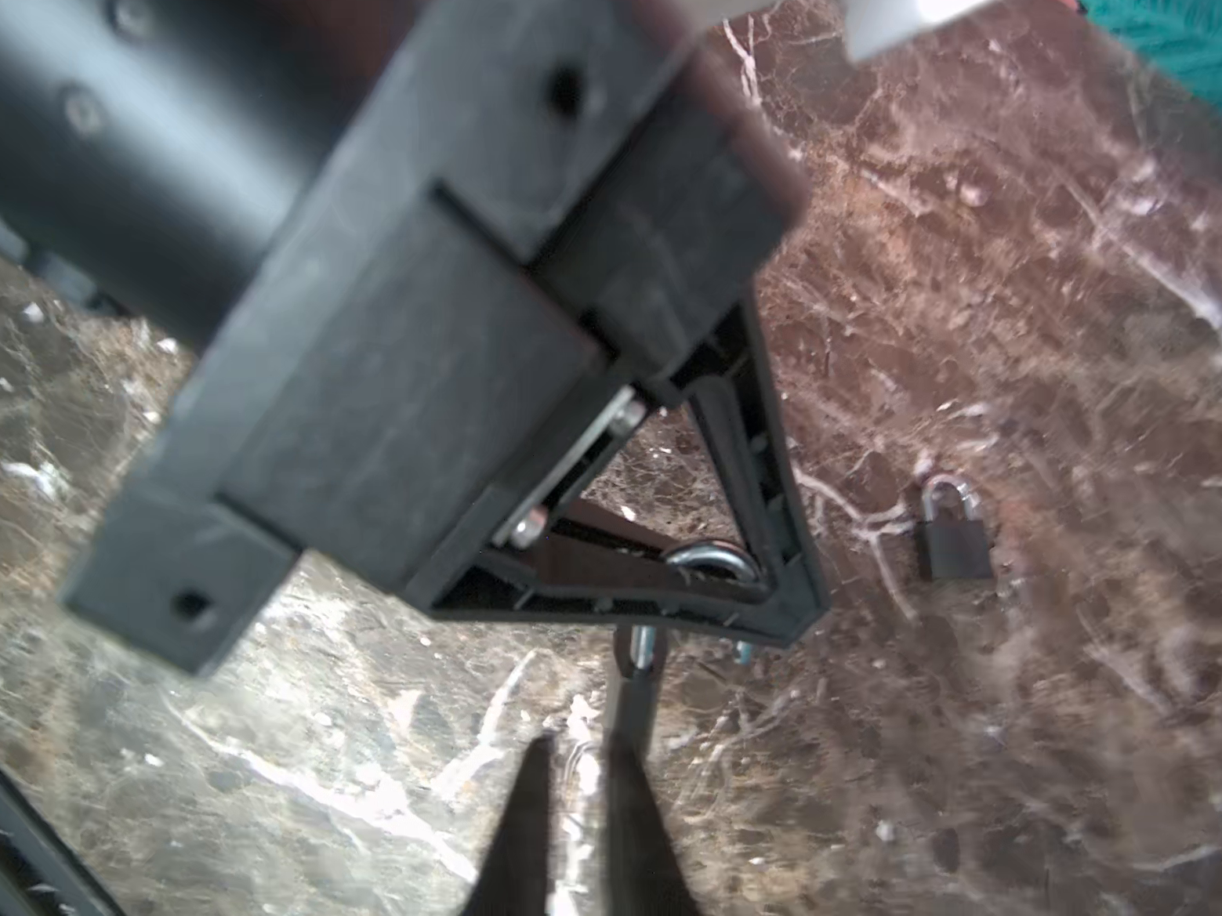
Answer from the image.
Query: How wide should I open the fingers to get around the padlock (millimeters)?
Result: 34
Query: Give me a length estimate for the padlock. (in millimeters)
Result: 52
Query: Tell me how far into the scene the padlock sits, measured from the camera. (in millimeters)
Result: 260
